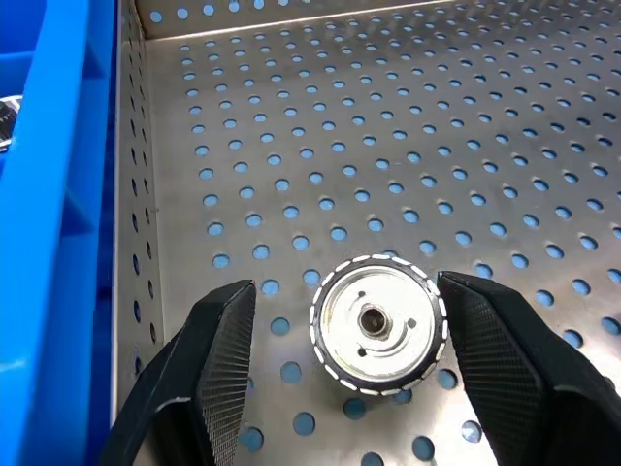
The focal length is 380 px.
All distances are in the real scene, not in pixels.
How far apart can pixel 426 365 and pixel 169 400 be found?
0.06m

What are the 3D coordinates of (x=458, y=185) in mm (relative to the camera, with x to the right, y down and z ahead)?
(67, -23, 176)

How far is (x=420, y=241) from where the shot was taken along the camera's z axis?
0.526 ft

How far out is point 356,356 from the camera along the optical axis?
10.6cm

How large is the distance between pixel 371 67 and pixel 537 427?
0.674ft

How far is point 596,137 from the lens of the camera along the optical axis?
0.641 ft

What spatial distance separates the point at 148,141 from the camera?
0.589 ft

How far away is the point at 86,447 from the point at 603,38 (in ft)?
1.09

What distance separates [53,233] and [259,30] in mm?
208

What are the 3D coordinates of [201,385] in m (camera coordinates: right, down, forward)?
(-0.019, 0.025, 0.064)

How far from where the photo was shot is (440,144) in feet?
0.62

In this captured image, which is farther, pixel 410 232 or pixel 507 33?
pixel 507 33

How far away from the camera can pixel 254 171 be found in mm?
177

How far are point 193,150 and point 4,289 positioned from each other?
12.4cm

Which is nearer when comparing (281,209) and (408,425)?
(408,425)

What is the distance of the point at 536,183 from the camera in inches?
7.08

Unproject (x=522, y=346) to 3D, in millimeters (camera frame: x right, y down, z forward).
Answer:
(37, 20, 67)

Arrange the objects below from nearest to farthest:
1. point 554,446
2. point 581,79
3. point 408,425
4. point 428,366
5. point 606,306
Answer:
point 554,446
point 428,366
point 408,425
point 606,306
point 581,79

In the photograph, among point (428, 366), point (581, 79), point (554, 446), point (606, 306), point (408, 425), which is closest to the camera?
point (554, 446)

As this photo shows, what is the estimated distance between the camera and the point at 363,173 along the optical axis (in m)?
0.18

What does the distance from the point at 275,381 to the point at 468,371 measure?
0.06 meters

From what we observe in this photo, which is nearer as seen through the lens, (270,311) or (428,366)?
(428,366)

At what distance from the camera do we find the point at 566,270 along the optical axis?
6.08 inches
